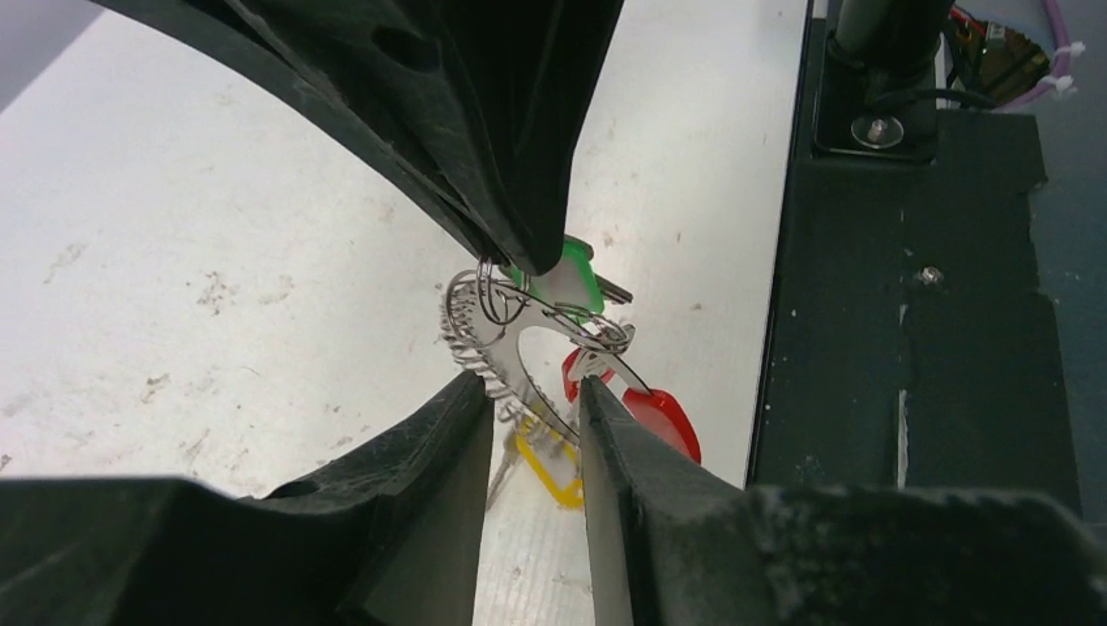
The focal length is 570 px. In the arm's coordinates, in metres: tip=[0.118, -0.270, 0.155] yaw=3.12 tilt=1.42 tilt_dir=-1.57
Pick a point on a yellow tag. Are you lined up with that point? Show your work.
Yellow tag: pixel (548, 476)
Going straight down, the gripper lands at: (531, 383)
Gap right in the picture: about -0.016 m (measured in the arm's xy plane; from this camera angle, the point appears right of the landing spot)
Gap up in the picture: about 0.016 m (measured in the arm's xy plane; from this camera angle, the point appears below the landing spot)
Picture right, in the arm's axes = (cos(yaw), sin(yaw)) = (cos(3.12), sin(3.12)) = (-1.000, 0.022)
Picture up, in the arm's axes = (-sin(yaw), cos(yaw)) = (-0.022, -1.000)
Move = gap right * picture right + gap up * picture up = -0.016 * (-1.000, 0.022) + 0.016 * (-0.022, -1.000) = (0.016, -0.016) m
New position = tip + move = (0.118, -0.270) + (0.016, -0.016) = (0.134, -0.286) m
Distance to move = sqrt(0.016^2 + (-0.016)^2) = 0.023 m
Lined up (within 0.02 m)? 0.023 >= 0.02, so no
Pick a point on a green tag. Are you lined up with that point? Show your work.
Green tag: pixel (573, 281)
Going straight down, the gripper lands at: (531, 383)
Gap right in the picture: about 0.012 m
Gap up in the picture: about 0.026 m
Picture right, in the arm's axes = (cos(yaw), sin(yaw)) = (cos(3.12), sin(3.12)) = (-1.000, 0.022)
Picture up, in the arm's axes = (-sin(yaw), cos(yaw)) = (-0.022, -1.000)
Move = gap right * picture right + gap up * picture up = 0.012 * (-1.000, 0.022) + 0.026 * (-0.022, -1.000) = (-0.013, -0.026) m
New position = tip + move = (0.118, -0.270) + (-0.013, -0.026) = (0.105, -0.296) m
Distance to move = sqrt((-0.013)^2 + (-0.026)^2) = 0.029 m
Lined up (within 0.02 m)? 0.029 >= 0.02, so no
